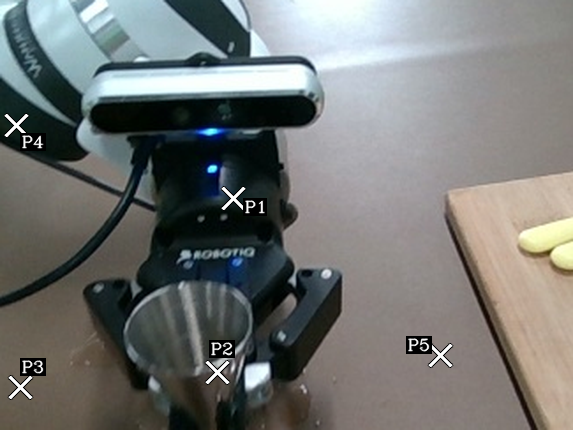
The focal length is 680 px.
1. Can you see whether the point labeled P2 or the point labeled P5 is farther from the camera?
The point labeled P5 is further.
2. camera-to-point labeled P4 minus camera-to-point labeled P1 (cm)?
The point labeled P4 is 8.4 centimetres farther back.
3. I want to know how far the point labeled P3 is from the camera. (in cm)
43.4 centimetres or so.
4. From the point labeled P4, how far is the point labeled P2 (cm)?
Around 25.0 centimetres, point to point.
